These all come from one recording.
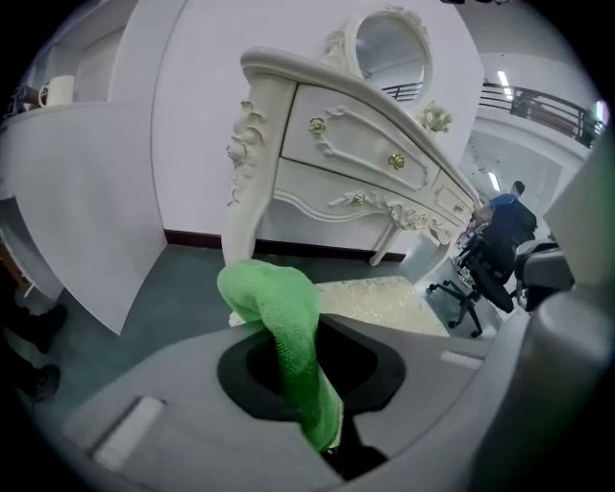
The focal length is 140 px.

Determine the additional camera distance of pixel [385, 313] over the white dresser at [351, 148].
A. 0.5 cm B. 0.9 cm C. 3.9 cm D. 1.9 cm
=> C
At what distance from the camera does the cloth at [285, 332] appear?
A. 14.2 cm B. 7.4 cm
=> B
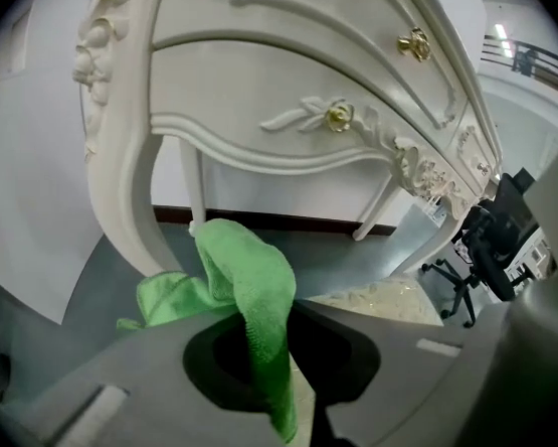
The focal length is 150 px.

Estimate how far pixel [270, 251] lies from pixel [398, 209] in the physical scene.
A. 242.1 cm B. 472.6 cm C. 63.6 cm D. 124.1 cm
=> D
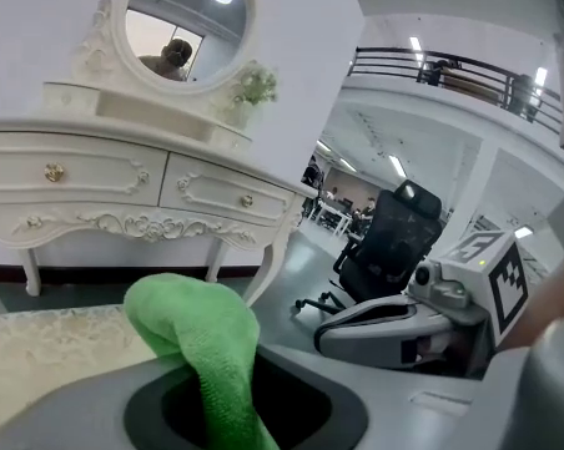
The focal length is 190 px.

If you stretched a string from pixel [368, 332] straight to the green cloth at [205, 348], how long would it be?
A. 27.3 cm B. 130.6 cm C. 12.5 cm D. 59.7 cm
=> C
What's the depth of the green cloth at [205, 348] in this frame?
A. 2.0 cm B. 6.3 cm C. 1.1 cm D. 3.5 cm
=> B
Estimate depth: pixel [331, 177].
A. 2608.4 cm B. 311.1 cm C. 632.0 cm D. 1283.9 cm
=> C
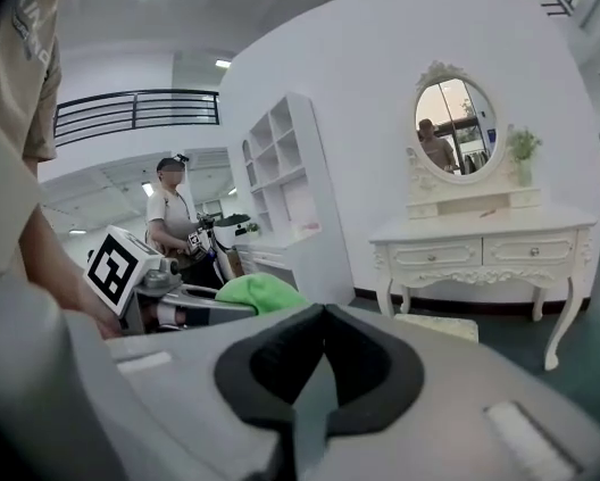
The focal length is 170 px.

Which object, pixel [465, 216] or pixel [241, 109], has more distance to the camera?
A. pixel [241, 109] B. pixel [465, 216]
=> A
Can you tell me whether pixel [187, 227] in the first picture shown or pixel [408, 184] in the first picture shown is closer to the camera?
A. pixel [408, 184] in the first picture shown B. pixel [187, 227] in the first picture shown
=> A
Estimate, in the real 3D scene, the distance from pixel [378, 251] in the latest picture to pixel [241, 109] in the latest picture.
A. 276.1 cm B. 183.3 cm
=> A
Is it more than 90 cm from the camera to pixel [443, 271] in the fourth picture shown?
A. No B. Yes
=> A
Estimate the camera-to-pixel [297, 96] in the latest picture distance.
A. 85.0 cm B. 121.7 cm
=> B
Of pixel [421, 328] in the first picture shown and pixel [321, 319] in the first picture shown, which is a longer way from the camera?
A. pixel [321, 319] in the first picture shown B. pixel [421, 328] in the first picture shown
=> B
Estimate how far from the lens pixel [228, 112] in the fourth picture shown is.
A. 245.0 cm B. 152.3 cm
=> A
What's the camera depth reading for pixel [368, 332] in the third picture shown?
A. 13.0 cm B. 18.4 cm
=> A
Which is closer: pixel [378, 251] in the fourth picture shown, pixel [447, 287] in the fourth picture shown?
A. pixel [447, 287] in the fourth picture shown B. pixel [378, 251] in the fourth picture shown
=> B
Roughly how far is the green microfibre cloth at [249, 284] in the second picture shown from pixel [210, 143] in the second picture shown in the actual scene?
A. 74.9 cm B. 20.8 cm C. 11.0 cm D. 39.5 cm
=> C
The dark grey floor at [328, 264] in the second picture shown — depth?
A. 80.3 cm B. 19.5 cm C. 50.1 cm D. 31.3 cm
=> A
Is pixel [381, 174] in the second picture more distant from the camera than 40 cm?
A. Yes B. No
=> A
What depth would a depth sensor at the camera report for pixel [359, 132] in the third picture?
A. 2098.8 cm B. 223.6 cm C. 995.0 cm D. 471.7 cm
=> D
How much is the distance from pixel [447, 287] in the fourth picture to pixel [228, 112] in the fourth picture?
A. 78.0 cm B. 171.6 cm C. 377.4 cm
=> C
